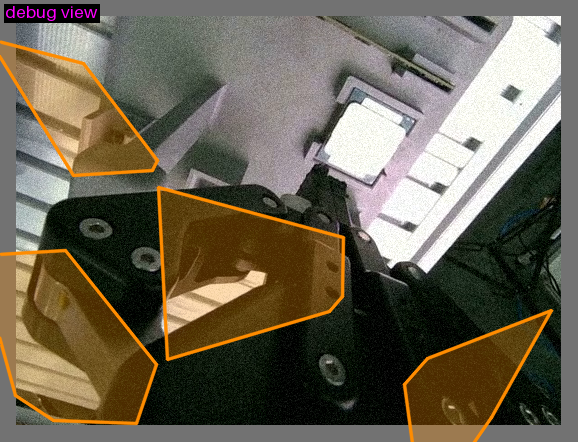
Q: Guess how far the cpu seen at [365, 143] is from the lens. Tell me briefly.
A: Around 23.8 centimeters.
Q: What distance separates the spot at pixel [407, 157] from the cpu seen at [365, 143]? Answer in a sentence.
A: It's about 4.1 centimeters.
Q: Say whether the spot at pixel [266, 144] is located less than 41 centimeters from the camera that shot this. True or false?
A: true
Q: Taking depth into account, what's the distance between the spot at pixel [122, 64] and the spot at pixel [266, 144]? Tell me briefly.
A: About 10.8 centimeters.
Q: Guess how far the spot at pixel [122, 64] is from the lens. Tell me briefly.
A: Close to 23.7 centimeters.
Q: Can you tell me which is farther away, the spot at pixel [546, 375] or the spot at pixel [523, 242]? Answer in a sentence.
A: The farther one is the spot at pixel [546, 375].
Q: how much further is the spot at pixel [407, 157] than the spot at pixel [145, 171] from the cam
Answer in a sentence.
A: It's 13.1 centimeters deeper.
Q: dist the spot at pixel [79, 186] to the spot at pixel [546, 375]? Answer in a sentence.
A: They're about 211.0 centimeters apart.
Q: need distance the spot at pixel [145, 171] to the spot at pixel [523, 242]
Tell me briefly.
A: 137.6 centimeters
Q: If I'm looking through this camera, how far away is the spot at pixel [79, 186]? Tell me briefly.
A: Estimated at 12.4 centimeters.
